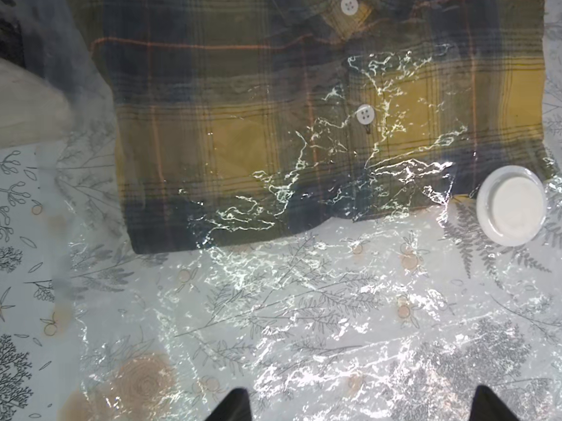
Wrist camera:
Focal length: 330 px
[INFO] the spot at pixel x=18, y=190 observed depth (centimetres): 29.1
[INFO] range to the spot at pixel x=152, y=142 (centimetres): 22.8
[INFO] the spot at pixel x=120, y=237 depth estimate (centimetres): 27.5
[INFO] the spot at pixel x=30, y=166 range from camera (centimetres): 29.2
[INFO] the spot at pixel x=528, y=291 distance from viewpoint (centimetres): 21.9
[INFO] distance camera to the spot at pixel x=514, y=259 (centimetres): 22.4
